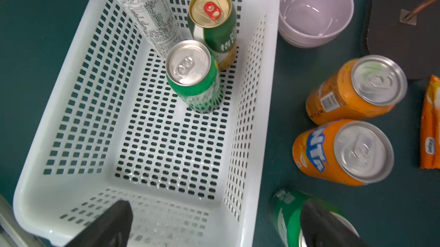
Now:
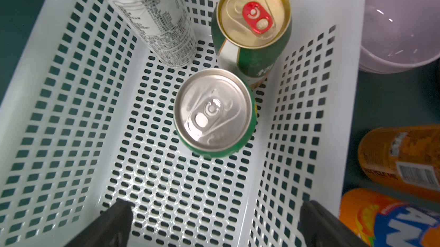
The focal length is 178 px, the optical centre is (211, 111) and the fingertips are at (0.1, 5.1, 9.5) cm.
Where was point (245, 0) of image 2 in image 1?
[205, 2]
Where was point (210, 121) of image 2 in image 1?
[187, 69]
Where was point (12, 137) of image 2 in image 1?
[64, 98]
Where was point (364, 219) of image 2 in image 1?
[303, 141]
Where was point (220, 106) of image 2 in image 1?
[192, 60]
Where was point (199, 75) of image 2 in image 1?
[179, 46]
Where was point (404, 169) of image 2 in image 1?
[323, 102]
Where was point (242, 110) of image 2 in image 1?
[205, 61]
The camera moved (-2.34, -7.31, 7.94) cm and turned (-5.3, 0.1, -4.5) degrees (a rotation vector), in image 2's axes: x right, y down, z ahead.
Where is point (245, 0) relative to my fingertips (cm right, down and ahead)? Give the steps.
In image 1: (205, 2)
Lens distortion: small
Corrected for the turn = (205, 2) rotated by (5.3, -0.1, 4.5) degrees = (214, -22)
Parallax in x = 214 - 245 = -31 px
Pixels from centre = 214 - 211 = 3 px
Depth = (focal length × move right - pixels from centre × move ahead) / parallax = (178 × (-2.34) - 3 × 7.94) / (-31) = (-416.52 - 23.82) / (-31) = -440.34 / (-31) = 14.2 cm
Right of the camera ≈ 2.7 cm
Down from the camera ≈ -8.3 cm
From the fingertips = (right, down, depth) - fingertips = (2.7, -8.3, 14.2) - (0.1, 5.1, 9.5) = (2.6, -13.4, 4.7) cm
Would the fingertips close on that exact spot? no
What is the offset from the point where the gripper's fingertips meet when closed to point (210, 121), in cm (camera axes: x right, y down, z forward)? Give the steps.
In image 1: (187, 69)
Lens distortion: small, but non-square pixels can throw off triangulation
Depth ≈ 12.4 cm
Right of the camera = (x - centre x) × depth / focal length = (210 - 211) × 12.4 / 178 = -0.1 cm
Down from the camera = (y - centre y) × depth / focal length = (121 - 111) × 12.4 / 178 = 0.7 cm
From the fingertips = (right, down, depth) - fingertips = (-0.1, 0.7, 12.4) - (0.1, 5.1, 9.5) = (-0.2, -4.4, 2.9) cm
Would the fingertips close on that exact spot? no
